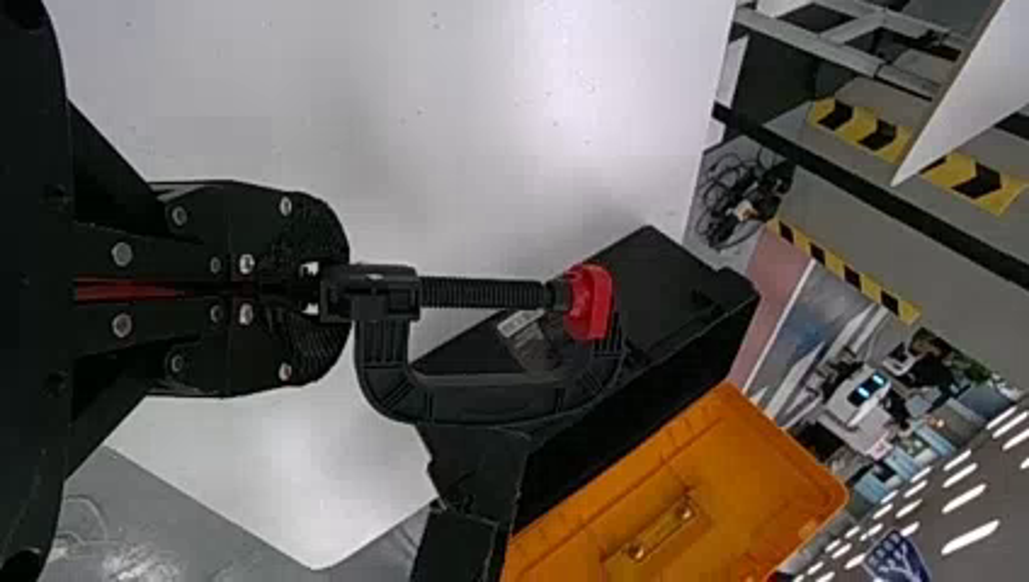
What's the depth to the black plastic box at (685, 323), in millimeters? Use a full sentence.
Measured from the camera, the black plastic box at (685, 323) is 495 millimeters away.
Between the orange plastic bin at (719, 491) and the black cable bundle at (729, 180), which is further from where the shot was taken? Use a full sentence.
Between the black cable bundle at (729, 180) and the orange plastic bin at (719, 491), the more distant from the lens is the black cable bundle.
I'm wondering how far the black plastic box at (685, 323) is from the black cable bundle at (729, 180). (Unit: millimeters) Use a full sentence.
The 3D distance between the black cable bundle at (729, 180) and the black plastic box at (685, 323) comes to 1964 millimeters.
